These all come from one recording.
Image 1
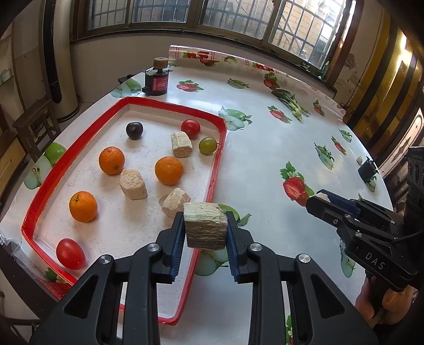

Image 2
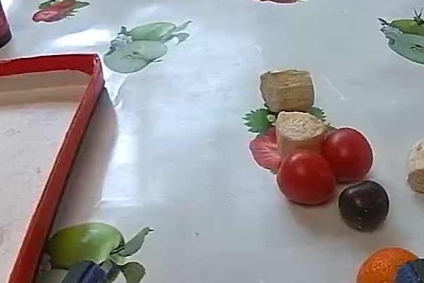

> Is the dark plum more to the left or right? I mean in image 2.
right
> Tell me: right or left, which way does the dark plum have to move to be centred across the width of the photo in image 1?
right
